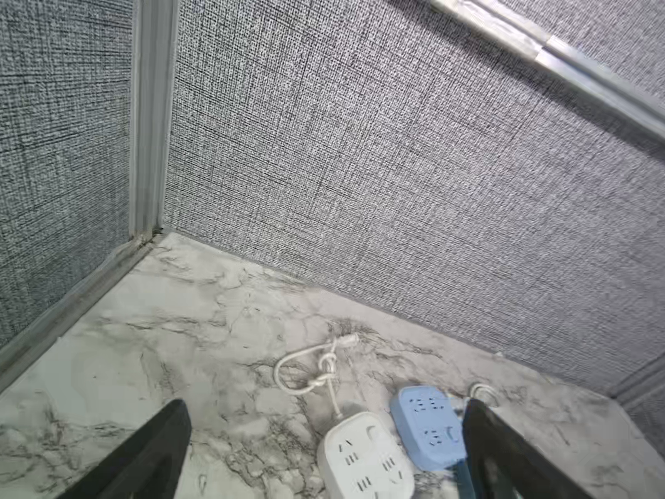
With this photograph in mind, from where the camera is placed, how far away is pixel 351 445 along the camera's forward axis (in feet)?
1.074

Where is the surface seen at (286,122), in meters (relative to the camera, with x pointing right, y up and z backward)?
(-0.078, 0.199, -0.469)

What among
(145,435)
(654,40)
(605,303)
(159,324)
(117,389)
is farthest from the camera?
(605,303)

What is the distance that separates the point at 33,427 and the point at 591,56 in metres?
0.784

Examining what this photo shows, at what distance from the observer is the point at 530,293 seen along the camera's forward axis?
63.0cm

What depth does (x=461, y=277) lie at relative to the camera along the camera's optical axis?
61.4 centimetres

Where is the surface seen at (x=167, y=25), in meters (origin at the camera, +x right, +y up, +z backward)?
(-0.235, 0.296, -0.394)

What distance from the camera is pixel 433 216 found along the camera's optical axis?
1.802 ft

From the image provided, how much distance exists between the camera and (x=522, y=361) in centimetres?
70.9

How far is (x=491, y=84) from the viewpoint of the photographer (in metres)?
0.434

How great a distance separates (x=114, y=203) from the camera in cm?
45.4

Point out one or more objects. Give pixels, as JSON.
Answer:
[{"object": "coiled white cord", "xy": [318, 371]}]

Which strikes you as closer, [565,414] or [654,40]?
[654,40]

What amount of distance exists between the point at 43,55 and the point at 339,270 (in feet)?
1.667

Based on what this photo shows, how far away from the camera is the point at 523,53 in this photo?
387 millimetres

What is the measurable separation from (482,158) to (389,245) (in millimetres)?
218

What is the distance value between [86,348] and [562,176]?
750 mm

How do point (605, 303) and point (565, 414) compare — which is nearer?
point (565, 414)
